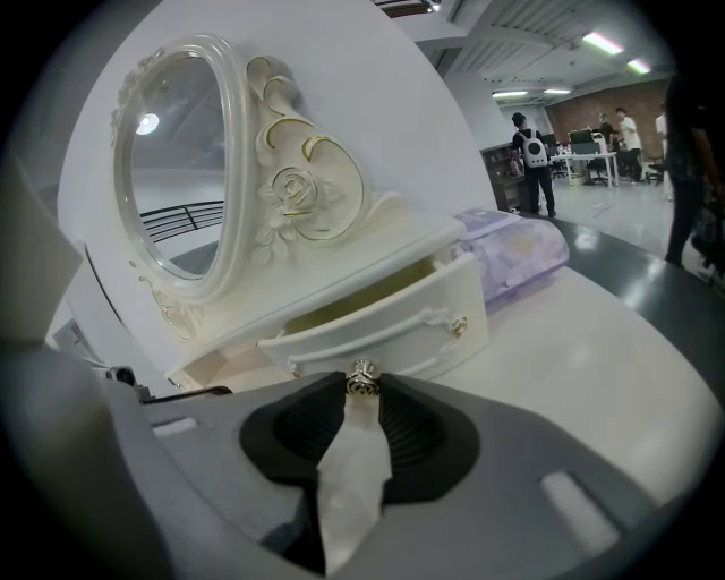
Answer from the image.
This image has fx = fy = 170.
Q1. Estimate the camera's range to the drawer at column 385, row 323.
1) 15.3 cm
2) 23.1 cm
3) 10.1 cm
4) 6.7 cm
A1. 3) 10.1 cm

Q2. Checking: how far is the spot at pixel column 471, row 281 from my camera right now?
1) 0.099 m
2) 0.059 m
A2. 1) 0.099 m

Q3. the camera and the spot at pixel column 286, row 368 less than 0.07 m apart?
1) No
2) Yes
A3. 1) No

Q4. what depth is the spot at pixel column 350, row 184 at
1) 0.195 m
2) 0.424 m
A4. 1) 0.195 m

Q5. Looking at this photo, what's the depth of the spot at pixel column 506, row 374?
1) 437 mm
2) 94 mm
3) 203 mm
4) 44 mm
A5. 2) 94 mm

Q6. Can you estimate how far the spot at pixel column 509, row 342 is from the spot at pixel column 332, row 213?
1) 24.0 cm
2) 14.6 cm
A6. 1) 24.0 cm

